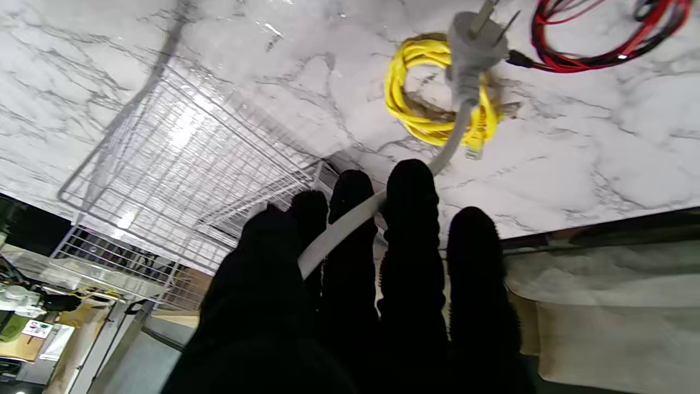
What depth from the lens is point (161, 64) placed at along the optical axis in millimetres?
276

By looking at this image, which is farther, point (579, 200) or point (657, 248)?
point (657, 248)

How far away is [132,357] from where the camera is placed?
201.8cm

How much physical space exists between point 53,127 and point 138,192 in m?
0.15

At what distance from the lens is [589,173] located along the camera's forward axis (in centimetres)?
28.7

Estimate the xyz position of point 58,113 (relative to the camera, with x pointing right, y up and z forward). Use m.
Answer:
(-0.361, 0.121, 0.372)

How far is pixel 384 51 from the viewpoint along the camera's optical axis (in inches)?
8.86

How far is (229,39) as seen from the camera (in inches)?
9.53

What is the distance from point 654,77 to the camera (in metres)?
0.20

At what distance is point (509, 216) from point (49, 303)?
2.28 m

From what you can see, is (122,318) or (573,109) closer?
(573,109)

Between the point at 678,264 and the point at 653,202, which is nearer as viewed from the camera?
the point at 653,202

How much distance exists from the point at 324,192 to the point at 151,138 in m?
0.23

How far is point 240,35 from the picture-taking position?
23.6cm

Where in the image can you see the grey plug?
(473, 40)

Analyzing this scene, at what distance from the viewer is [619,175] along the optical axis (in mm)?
282

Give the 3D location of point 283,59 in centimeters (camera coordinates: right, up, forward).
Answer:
(-5.0, 12.4, 24.7)

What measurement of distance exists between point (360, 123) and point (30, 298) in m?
2.11
